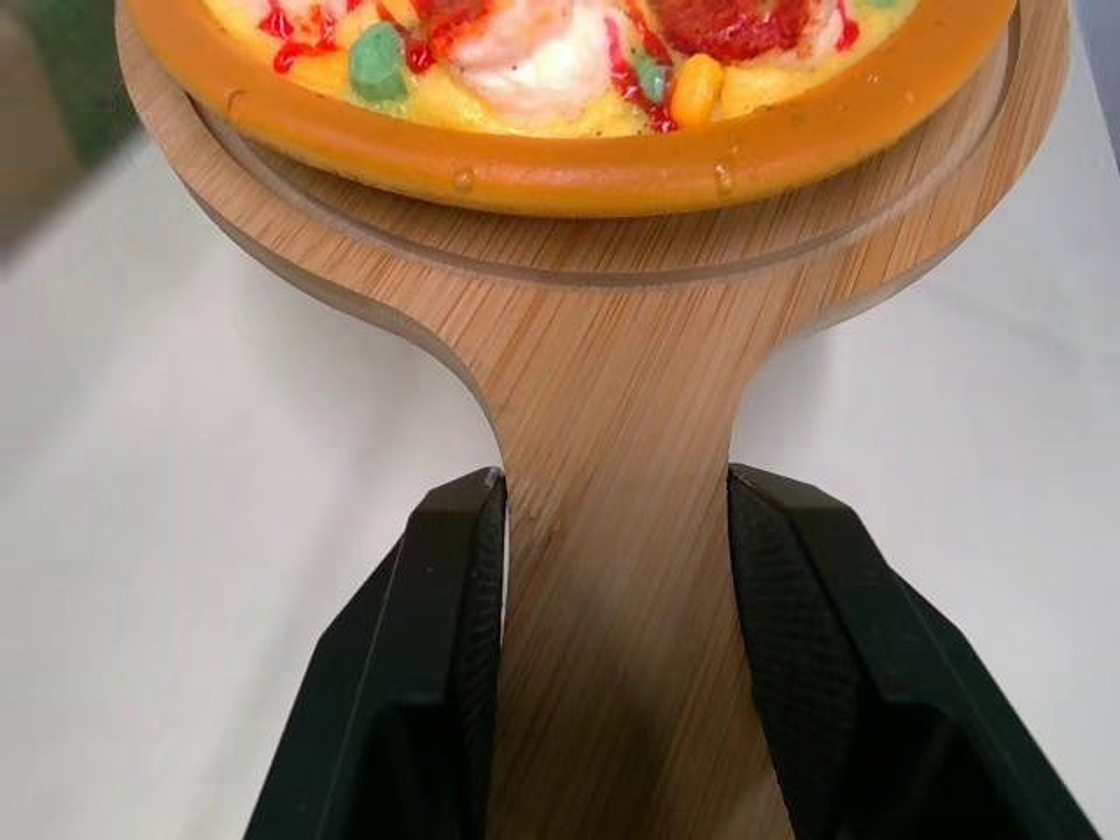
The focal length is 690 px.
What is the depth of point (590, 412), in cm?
9.8
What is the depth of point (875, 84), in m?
0.101
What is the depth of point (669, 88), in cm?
10.3
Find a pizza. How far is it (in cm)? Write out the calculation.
Position in the image: (534, 69)
Opposite edges: (272, 69), (846, 69)
Apparent size = 846 − 272 = 574 px
Real size ≈ 9.0 cm
Distance from the camera = focal length × real size / apparent size = 690 × 9.0 / 574 = 10.8 cm
